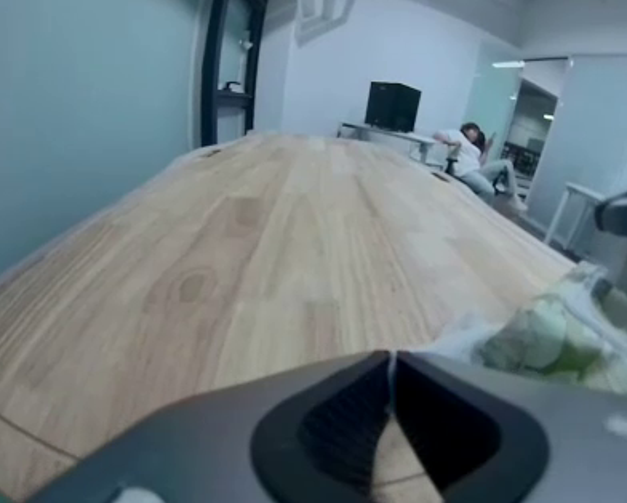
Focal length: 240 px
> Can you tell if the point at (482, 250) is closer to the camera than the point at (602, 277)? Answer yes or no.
No.
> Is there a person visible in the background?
Yes, there is.
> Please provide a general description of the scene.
The view looks across a broad, light brown tabletop in an indoor room with pale walls and glass panels, with dark gripper parts in the foreground. A clear plastic bag with pale green contents lies at the right, and in the background a person is seated near a white desk that holds a black, box-shaped object.
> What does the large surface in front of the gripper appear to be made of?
It appears to be made of wood.
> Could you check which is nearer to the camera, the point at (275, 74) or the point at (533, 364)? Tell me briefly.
The closer one is the point at (533, 364).
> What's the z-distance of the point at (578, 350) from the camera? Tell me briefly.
Roughly 7.0 centimeters.
